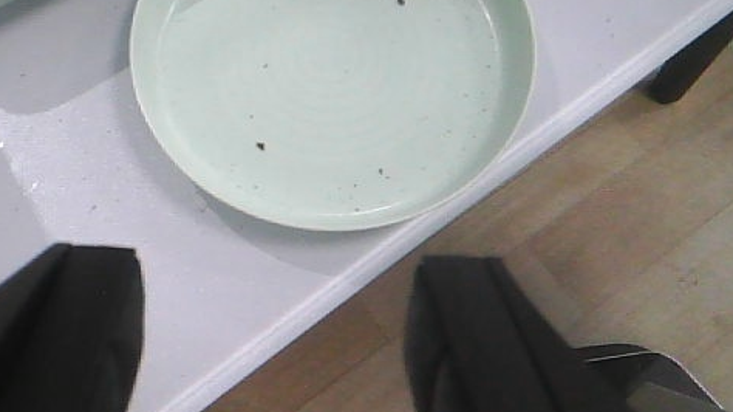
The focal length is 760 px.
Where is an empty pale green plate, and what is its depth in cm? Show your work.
Location: (334, 54)
Edge pixels: (130, 54), (534, 54)
Span in pixels = 534 - 130 = 404 px
Actual span ~ 18.4 cm
Depth = focal length * actual span / span in pixels = 760 * 18.4 / 404 = 34.6 cm
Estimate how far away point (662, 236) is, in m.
1.07
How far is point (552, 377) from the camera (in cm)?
8.5
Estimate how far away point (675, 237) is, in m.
1.07
